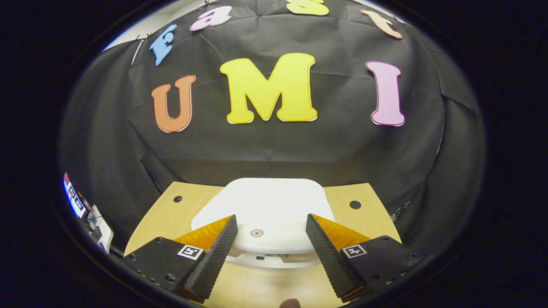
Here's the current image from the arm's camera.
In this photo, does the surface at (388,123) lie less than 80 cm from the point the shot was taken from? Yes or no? Yes.
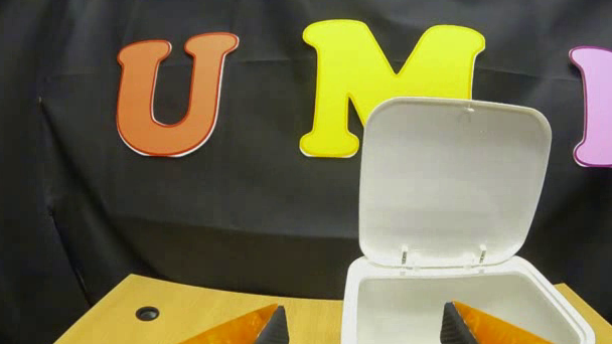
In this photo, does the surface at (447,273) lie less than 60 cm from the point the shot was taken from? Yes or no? Yes.
